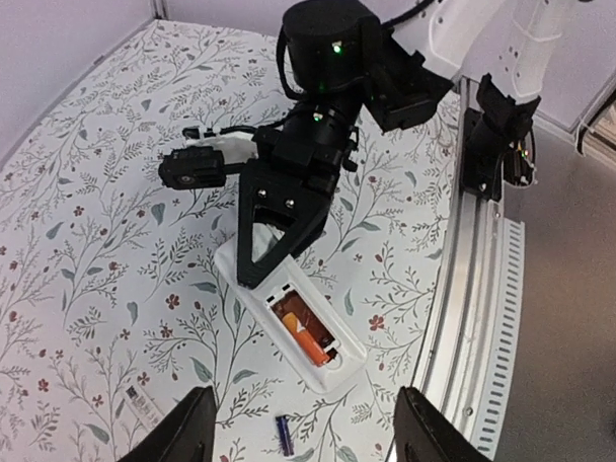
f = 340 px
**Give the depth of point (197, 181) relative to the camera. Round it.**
28 centimeters.

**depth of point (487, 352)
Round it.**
36 centimeters.

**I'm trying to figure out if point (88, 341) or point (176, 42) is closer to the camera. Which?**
Point (88, 341).

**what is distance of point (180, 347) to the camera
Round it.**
34 centimeters.

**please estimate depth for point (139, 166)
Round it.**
45 centimeters.

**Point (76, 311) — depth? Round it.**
34 centimeters.

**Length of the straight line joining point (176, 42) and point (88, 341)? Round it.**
59 centimeters.

